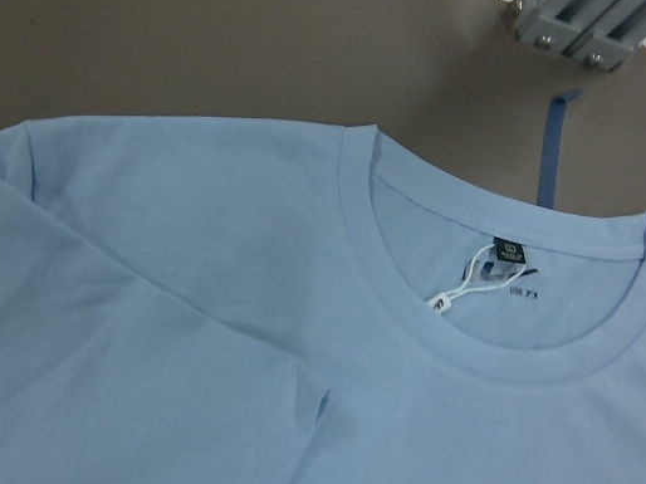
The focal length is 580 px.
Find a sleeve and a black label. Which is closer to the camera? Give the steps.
Sleeve: pixel (79, 405), depth ≈ 23.4 cm
Black label: pixel (509, 252), depth ≈ 29.5 cm
Comparison: 23.4 < 29.5
Closer to the camera: sleeve
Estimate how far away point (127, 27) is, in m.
0.295
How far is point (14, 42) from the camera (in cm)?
27.9
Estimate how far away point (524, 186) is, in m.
0.314
